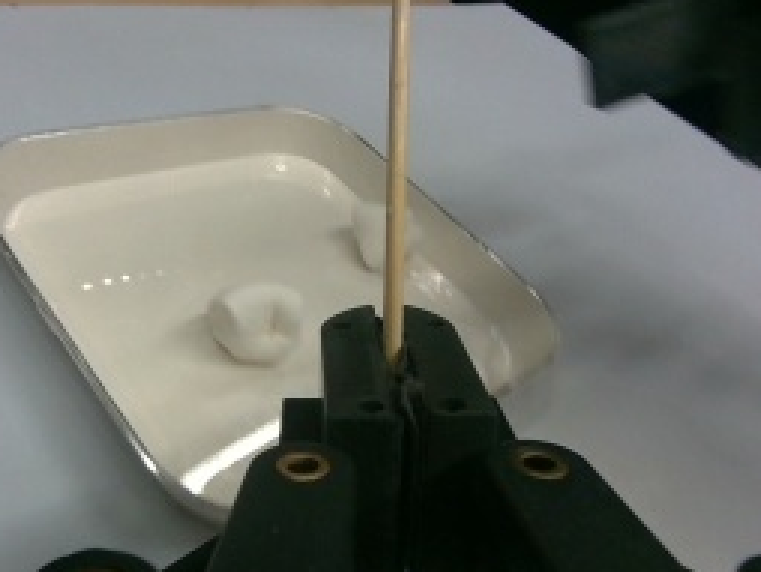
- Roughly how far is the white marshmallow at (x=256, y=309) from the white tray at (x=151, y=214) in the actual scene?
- The distance of the white marshmallow at (x=256, y=309) from the white tray at (x=151, y=214) is about 6.2 cm.
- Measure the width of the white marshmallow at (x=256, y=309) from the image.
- The real width of the white marshmallow at (x=256, y=309) is roughly 2.8 cm.
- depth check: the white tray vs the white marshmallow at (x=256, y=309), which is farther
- Of the white tray and the white marshmallow at (x=256, y=309), the camera is farther from the white tray.
